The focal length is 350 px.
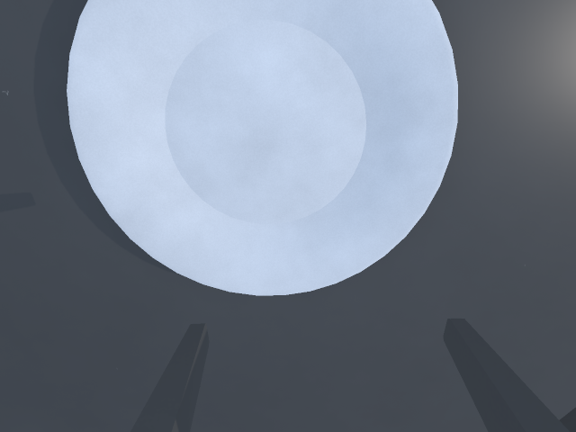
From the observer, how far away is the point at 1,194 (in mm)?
228

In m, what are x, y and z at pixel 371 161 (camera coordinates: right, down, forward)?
(0.051, -0.033, 0.212)

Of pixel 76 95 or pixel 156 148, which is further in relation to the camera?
pixel 156 148

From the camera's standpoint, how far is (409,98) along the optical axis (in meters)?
0.190

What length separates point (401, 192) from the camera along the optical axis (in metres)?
0.210

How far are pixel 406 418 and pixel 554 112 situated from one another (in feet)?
0.915

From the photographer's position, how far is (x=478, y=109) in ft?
0.674

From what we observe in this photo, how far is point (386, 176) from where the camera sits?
21.1cm

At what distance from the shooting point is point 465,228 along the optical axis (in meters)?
0.238

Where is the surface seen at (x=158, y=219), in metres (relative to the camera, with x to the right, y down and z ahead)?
(-0.082, 0.002, 0.219)

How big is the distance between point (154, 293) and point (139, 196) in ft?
0.285

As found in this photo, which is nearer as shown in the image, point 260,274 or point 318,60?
point 318,60

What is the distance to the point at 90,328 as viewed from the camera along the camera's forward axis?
0.276 m

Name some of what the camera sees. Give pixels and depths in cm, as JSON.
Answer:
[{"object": "plate", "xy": [264, 131], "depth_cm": 20.7}]

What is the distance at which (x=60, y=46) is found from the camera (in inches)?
7.54

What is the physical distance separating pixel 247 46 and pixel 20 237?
20.4 centimetres

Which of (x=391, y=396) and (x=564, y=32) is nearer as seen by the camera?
(x=564, y=32)

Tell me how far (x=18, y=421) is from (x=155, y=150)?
31.1 cm
